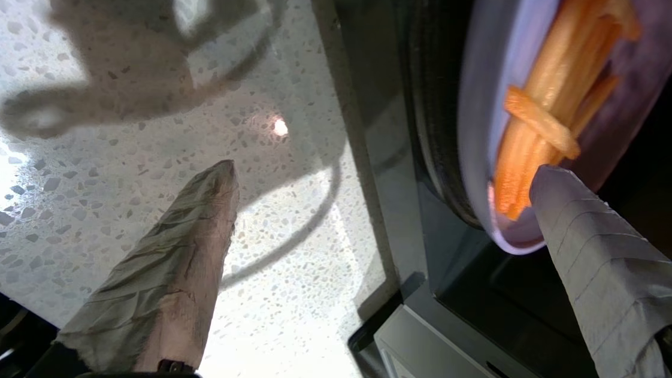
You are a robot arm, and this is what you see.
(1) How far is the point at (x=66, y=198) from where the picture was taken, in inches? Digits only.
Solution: 5.6
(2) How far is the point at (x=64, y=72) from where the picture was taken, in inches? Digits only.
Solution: 5.1
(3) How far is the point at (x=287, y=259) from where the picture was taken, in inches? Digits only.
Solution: 8.9
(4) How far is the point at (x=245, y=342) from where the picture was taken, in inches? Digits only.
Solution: 9.2
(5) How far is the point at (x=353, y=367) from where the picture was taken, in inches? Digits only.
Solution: 13.1
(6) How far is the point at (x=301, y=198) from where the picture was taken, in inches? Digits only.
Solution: 8.4
